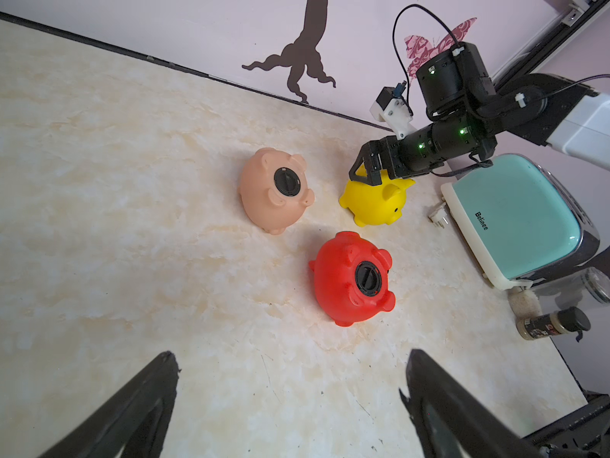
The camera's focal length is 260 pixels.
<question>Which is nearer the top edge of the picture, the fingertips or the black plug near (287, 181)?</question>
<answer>the black plug near (287, 181)</answer>
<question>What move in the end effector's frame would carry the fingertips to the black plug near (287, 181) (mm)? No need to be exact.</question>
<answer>left: 2 mm, down: 32 mm, forward: 291 mm</answer>
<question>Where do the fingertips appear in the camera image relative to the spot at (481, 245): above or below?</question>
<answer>below</answer>
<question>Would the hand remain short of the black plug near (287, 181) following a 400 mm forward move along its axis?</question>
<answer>no</answer>
